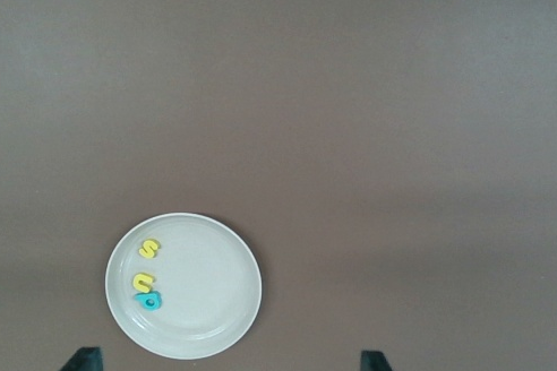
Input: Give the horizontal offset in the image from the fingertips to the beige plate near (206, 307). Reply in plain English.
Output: 2.4 in left to line up with the beige plate near (206, 307).
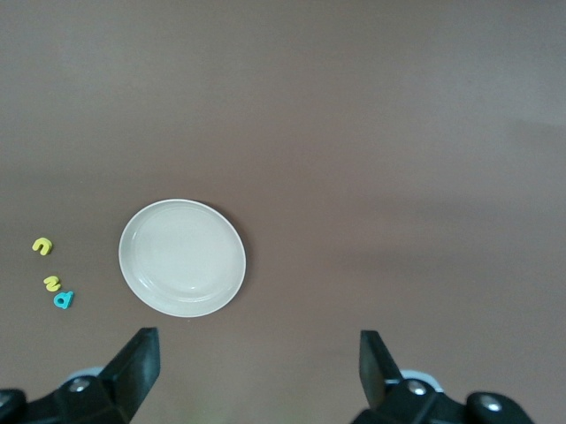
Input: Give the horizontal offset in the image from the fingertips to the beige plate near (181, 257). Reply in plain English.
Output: 6.0 in left to line up with the beige plate near (181, 257).
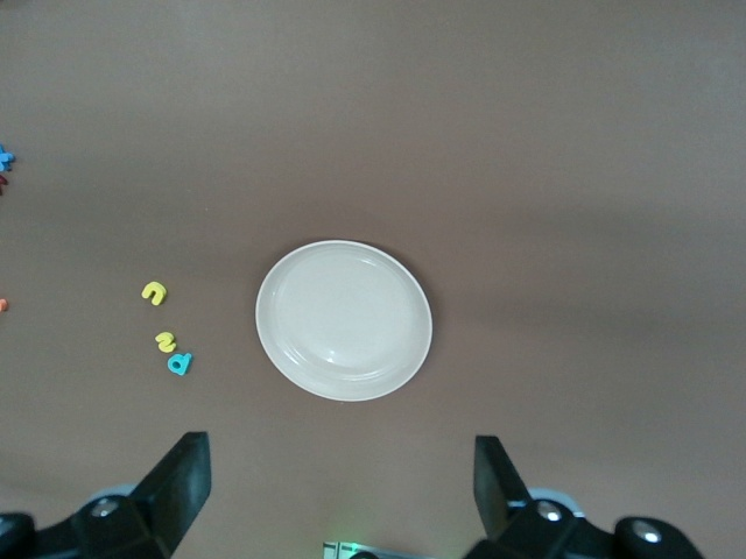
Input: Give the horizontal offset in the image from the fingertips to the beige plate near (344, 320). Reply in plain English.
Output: 0.9 in left to line up with the beige plate near (344, 320).
